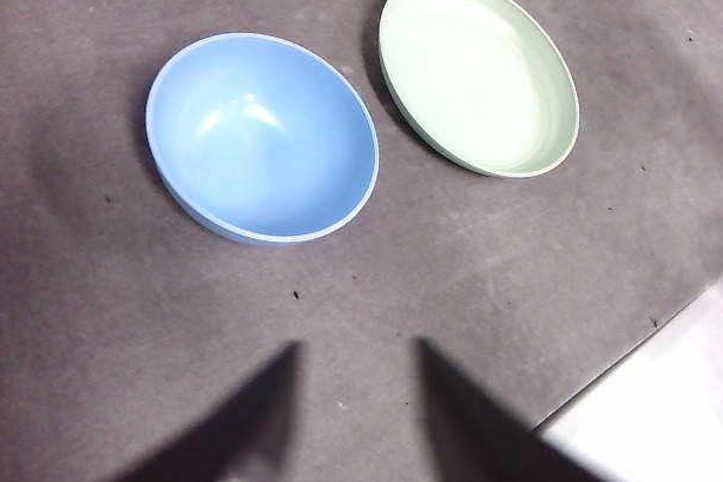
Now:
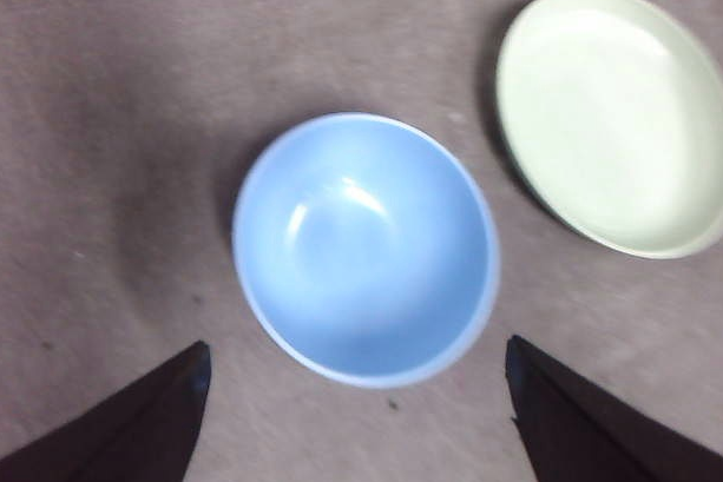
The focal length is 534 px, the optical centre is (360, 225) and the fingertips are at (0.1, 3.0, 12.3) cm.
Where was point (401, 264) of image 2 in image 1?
[299, 169]
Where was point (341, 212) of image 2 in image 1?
[244, 124]
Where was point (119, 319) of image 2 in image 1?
[31, 212]
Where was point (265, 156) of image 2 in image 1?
[174, 57]
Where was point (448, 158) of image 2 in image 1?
[338, 76]
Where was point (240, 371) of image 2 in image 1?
[152, 263]
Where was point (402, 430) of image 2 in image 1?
[305, 314]
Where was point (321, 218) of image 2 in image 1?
[226, 128]
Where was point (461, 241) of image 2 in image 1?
[350, 148]
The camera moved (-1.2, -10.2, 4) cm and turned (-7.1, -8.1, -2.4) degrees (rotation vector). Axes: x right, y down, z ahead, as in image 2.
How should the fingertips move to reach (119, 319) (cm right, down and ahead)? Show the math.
Match in image 1: (31, 212)
Lens distortion: small
Corrected for the turn = (31, 212) rotated by (7.1, 8.1, 2.4) degrees = (126, 137)
Parallax in y = 137 - 319 = -182 px
Pixels from centre = 137 - 225 = -88 px
Depth = (focal length * move down - pixels from centre * move ahead) / parallax = (534 * (-10.2) - (-88) * 4) / (-182) = (-5446.8 - (-352)) / (-182) = -5094.8 / (-182) = 28.0 cm
Right of the camera = (x - centre x) * depth / focal length = (119 - 360) * 28.0 / 534 = -12.6 cm
Down from the camera = (y - centre y) * depth / focal length = (319 - 225) * 28.0 / 534 = 4.9 cm
Offset = (right, down, depth) - fingertips = (-12.6, 4.9, 28.0) - (0.1, 3.0, 12.3) = (-12.7, 1.9, 15.7) cm
If I closed now, would that point be between the fingertips? no
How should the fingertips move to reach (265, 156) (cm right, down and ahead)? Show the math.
Match in image 1: (174, 57)
Lens distortion: small
Corrected for the turn = (174, 57) rotated by (7.1, 8.1, 2.4) degrees = (257, -17)
Parallax in y = -17 - 156 = -173 px
Pixels from centre = -17 - 225 = -242 px
Depth = (focal length * move down - pixels from centre * move ahead) / parallax = (534 * (-10.2) - (-242) * 4) / (-173) = (-5446.8 - (-968)) / (-173) = -4478.8 / (-173) = 25.9 cm
Right of the camera = (x - centre x) * depth / focal length = (265 - 360) * 25.9 / 534 = -4.6 cm
Down from the camera = (y - centre y) * depth / focal length = (156 - 225) * 25.9 / 534 = -3.3 cm
Offset = (right, down, depth) - fingertips = (-4.6, -3.3, 25.9) - (0.1, 3.0, 12.3) = (-4.7, -6.3, 13.6) cm
If I closed now, would that point be between the fingertips? no
